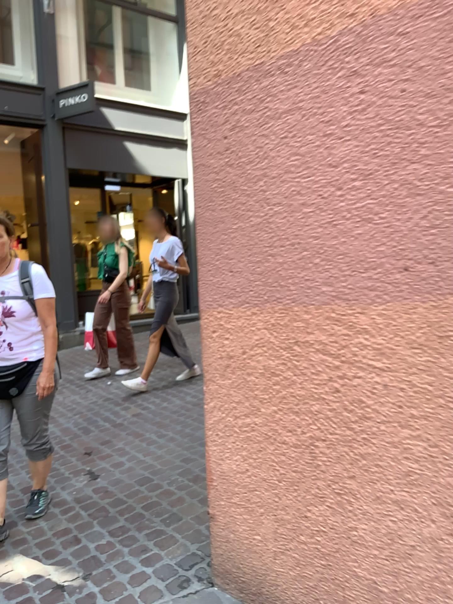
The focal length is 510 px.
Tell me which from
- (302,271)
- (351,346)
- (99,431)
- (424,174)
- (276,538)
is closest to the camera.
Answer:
(424,174)

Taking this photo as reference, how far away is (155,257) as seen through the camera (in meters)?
4.78

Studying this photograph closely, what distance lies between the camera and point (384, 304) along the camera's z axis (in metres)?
1.36

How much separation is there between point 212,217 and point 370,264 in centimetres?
62

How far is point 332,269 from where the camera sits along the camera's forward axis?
147 centimetres

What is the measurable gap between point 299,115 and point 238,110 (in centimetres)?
25

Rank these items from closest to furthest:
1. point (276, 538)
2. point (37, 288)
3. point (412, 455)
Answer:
point (412, 455), point (276, 538), point (37, 288)

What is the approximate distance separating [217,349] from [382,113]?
3.08ft

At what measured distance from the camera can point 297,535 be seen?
164 centimetres

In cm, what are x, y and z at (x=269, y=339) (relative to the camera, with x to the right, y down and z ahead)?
(14, 13, 166)

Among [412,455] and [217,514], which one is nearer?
[412,455]

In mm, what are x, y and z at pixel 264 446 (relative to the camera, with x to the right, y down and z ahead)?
(124, 491, 1709)

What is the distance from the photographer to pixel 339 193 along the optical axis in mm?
1428

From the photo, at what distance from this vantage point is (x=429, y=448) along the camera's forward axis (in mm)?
1313

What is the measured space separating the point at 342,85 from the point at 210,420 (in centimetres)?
121

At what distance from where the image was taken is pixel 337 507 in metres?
1.53

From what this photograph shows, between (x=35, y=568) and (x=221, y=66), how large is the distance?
6.93ft

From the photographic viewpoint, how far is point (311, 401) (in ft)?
5.12

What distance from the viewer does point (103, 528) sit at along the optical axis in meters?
2.39

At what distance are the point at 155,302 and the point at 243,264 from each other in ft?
10.6

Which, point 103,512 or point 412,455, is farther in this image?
point 103,512

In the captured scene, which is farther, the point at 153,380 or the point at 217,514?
the point at 153,380

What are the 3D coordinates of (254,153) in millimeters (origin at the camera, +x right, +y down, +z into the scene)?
(88, -470, 1621)
